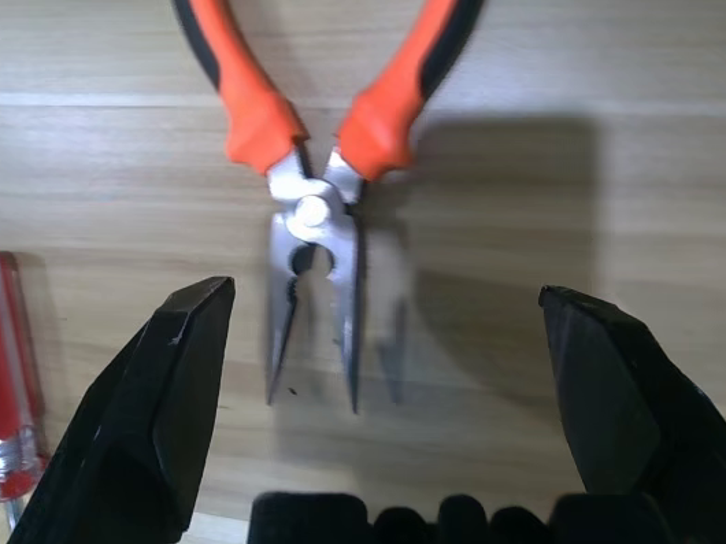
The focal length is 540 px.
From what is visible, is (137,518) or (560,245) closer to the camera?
(137,518)

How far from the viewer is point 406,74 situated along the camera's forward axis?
0.14 meters

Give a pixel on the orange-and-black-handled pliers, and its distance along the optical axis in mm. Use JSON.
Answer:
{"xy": [311, 211], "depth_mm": 143}

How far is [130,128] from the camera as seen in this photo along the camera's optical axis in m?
0.17

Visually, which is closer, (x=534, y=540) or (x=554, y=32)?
(x=534, y=540)

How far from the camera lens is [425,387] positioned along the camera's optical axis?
0.17 meters

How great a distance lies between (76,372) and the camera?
0.19 meters

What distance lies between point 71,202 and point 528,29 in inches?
6.02

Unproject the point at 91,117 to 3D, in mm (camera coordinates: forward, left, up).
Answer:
(175, 89, 51)

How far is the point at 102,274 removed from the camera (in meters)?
0.18

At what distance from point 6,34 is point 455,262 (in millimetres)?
168

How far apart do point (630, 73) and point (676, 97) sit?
0.51 inches

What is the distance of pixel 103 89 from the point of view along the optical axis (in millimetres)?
173

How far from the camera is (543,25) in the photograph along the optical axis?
0.482 ft

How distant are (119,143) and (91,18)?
4.1 centimetres

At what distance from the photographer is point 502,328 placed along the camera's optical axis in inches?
6.29

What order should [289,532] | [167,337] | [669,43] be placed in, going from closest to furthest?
[289,532] → [167,337] → [669,43]

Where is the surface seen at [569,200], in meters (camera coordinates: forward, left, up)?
(0.152, -0.057, 0.020)
